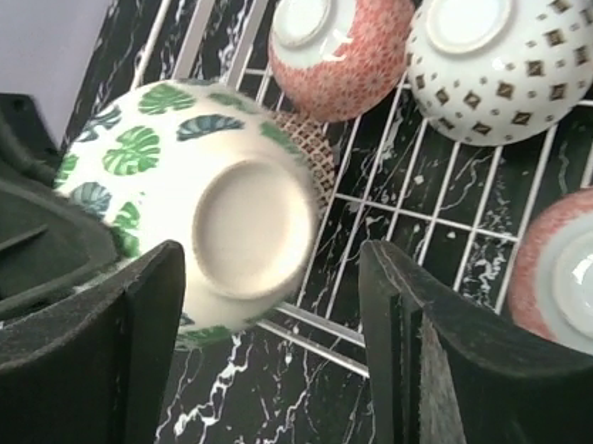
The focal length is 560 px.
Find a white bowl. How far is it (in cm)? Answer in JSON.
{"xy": [185, 164], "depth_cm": 19.7}
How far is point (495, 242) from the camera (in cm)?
36.7
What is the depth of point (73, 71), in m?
0.727
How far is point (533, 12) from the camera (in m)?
0.291
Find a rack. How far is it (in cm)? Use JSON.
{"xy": [332, 339], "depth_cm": 42.2}
